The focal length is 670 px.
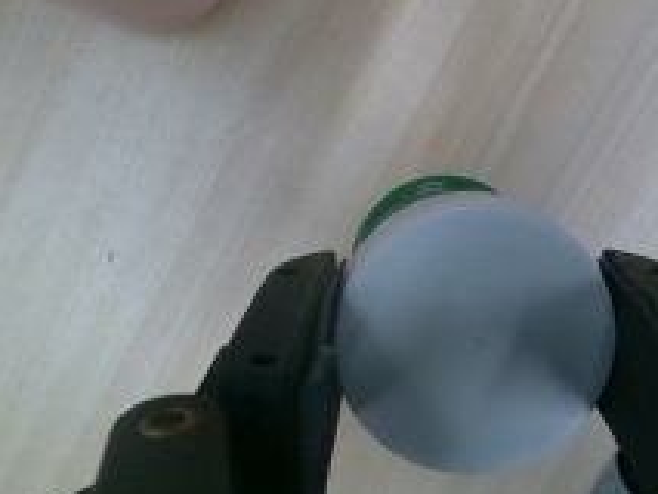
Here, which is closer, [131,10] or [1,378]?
[131,10]

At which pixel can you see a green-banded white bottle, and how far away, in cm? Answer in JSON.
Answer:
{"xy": [477, 334], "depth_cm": 9.1}

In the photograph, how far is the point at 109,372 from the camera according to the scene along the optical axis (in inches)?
7.72

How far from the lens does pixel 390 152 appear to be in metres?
0.185

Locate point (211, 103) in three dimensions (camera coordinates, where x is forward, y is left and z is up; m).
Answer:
(0.182, 0.030, 0.038)

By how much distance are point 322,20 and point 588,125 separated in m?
0.079

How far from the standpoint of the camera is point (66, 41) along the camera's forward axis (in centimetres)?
17.9

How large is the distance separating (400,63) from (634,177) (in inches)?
2.99

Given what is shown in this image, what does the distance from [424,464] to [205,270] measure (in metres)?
0.110

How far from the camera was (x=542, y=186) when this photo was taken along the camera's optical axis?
188 millimetres

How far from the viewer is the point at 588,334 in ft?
0.297

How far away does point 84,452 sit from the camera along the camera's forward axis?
20.0 centimetres

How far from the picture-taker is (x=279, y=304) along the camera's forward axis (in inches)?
3.54

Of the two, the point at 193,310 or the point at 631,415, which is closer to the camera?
the point at 631,415

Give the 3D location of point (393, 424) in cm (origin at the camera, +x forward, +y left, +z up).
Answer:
(9.4, -0.9, -2.5)

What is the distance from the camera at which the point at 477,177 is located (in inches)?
7.35

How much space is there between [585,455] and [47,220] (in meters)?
0.173

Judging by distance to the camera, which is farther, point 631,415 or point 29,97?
point 29,97
